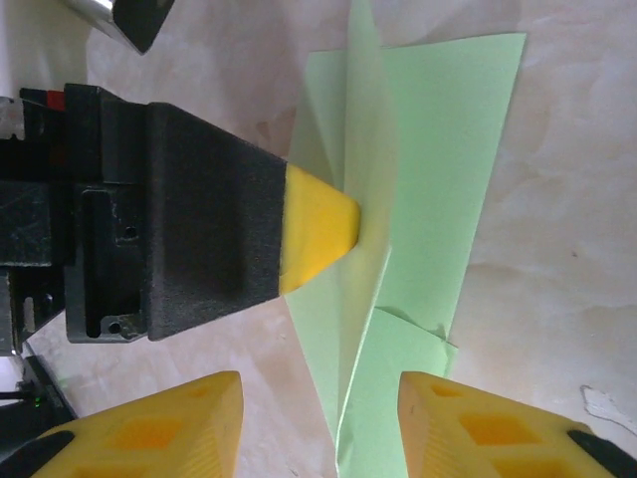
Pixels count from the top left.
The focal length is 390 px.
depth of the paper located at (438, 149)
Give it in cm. 13.9 centimetres
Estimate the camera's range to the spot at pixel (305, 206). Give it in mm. 105 millimetres
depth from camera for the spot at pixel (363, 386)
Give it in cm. 15.7 centimetres
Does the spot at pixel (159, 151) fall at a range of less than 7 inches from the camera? yep
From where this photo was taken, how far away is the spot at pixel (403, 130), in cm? 14.8 centimetres
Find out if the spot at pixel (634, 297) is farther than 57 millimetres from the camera yep
